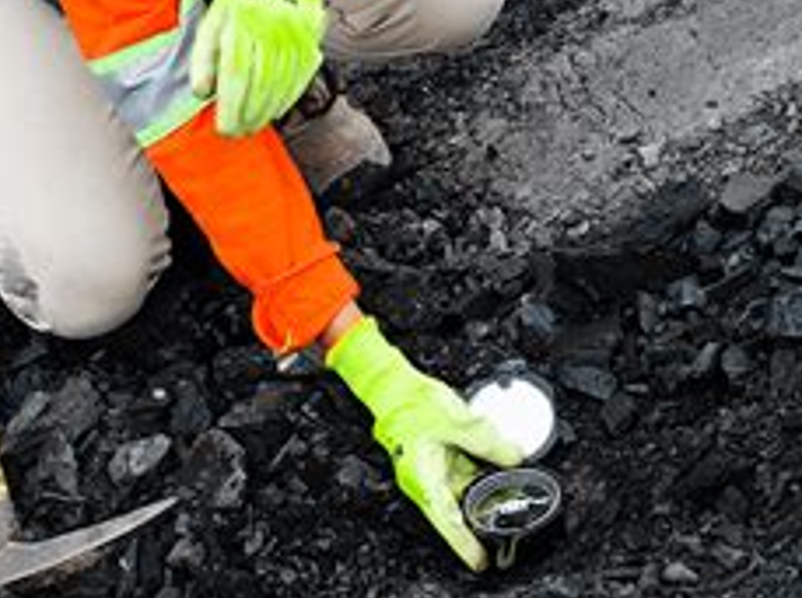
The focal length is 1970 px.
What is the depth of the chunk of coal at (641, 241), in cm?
366.2
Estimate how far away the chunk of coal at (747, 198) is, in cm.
368.9
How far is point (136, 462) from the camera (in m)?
3.588
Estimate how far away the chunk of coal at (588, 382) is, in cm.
353.7
